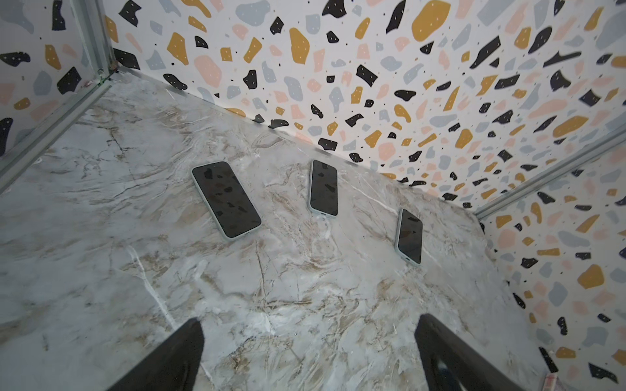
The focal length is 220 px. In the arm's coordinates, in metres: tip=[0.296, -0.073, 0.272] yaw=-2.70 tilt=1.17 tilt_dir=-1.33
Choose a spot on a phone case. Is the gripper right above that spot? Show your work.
Phone case: pixel (218, 224)
Where the gripper would land: (220, 371)
Gap right in the image ≈ -0.046 m
Gap up in the image ≈ 0.188 m
Image right, in the arm's axes = (cos(yaw), sin(yaw)) = (cos(-2.70), sin(-2.70)) = (-0.904, -0.427)
Image up, in the arm's axes = (-sin(yaw), cos(yaw)) = (0.427, -0.904)
Move = gap right × image right + gap up × image up = -0.046 × (-0.904, -0.427) + 0.188 × (0.427, -0.904) = (0.122, -0.150) m
Goal = tip + move = (0.296, -0.073) + (0.122, -0.150) = (0.418, -0.223) m
Distance to move = √(0.122² + (-0.150)²) = 0.193 m
Lined up (within 0.02 m)? 0.193 ≥ 0.02, so no
